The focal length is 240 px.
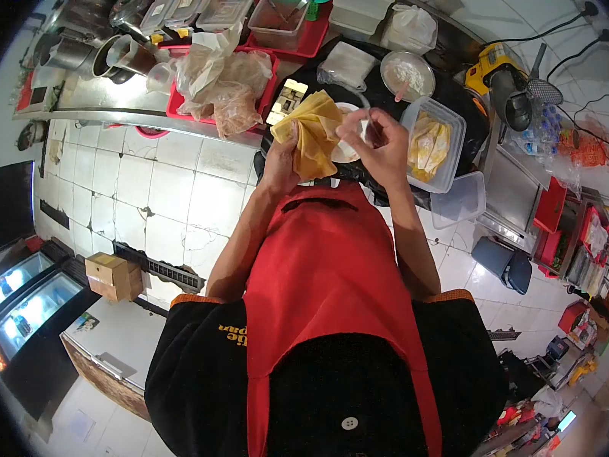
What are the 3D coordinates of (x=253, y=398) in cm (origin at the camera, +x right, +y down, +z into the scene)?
(-4.8, 15.1, 16.5)

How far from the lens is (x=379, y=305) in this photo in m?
0.250

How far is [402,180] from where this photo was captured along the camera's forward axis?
333 mm

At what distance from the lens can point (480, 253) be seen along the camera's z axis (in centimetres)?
163.9

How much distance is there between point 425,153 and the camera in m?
0.535

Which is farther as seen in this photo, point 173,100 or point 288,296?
point 173,100

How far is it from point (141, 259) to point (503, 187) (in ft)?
8.182

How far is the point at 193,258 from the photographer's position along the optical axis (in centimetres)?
163.9

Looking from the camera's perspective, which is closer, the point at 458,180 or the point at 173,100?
the point at 173,100

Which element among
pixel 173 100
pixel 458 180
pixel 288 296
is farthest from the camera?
pixel 458 180

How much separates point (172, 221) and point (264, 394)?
5.665 ft

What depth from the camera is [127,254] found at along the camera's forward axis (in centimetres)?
165.5

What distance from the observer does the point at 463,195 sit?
25.97 inches

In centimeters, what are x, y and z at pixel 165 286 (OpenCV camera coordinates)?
(-118.2, 48.7, 169.3)

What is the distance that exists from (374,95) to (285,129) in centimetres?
42.7

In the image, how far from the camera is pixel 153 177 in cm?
150.3

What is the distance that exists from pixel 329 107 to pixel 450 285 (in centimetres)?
206.7

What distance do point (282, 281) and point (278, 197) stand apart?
164 mm

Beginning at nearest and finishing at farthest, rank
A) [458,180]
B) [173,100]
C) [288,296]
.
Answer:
[288,296] < [173,100] < [458,180]

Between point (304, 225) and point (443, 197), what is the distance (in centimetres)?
54.5

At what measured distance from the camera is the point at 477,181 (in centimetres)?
63.4

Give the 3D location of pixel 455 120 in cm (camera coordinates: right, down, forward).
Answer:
(43.3, -31.9, 52.6)
